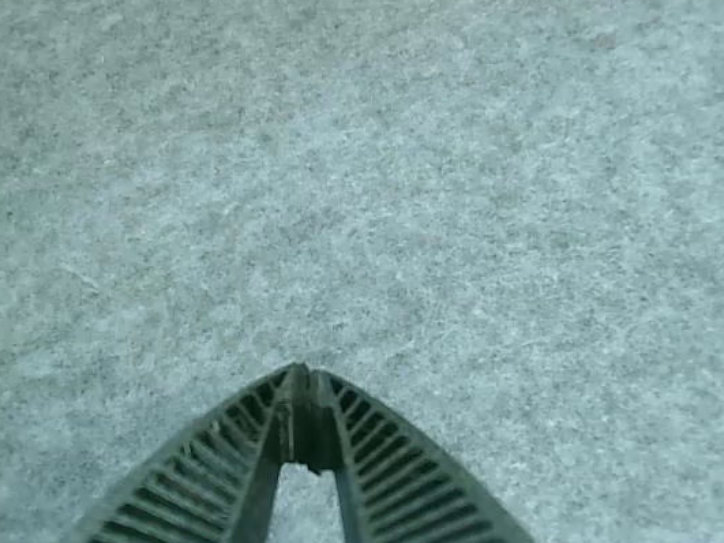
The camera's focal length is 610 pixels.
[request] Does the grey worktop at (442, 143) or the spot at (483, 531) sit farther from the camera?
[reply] grey worktop at (442, 143)
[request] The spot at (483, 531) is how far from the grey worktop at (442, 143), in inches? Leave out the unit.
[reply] 5.9
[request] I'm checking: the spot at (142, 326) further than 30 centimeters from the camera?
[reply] no
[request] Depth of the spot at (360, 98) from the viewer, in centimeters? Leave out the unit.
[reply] 22.6
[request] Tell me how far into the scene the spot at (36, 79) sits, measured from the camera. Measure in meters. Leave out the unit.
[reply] 0.246
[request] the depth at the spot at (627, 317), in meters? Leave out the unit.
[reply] 0.178
